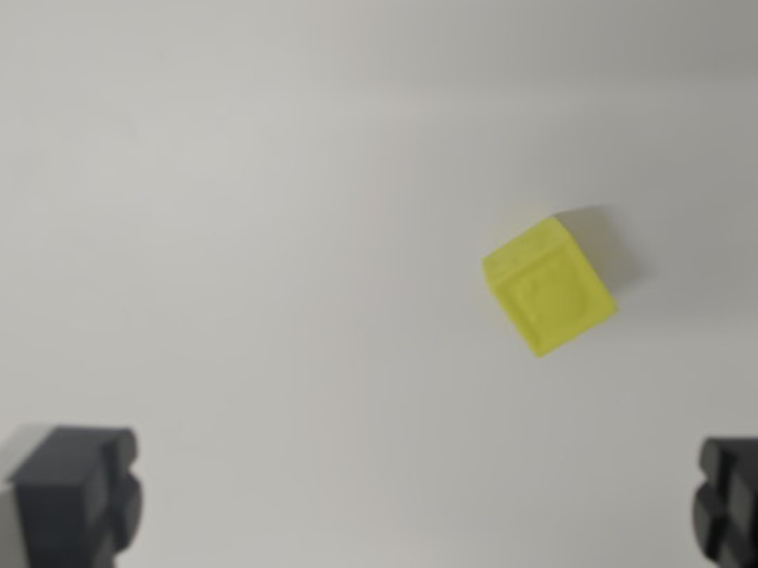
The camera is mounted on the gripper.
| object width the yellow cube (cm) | 5 |
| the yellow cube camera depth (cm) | 40 |
